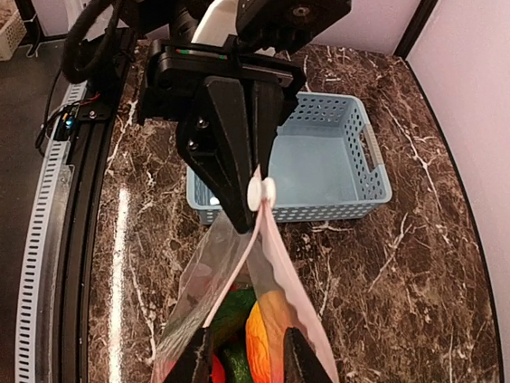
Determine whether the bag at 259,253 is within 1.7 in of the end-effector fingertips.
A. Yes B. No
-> B
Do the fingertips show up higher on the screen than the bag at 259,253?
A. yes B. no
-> B
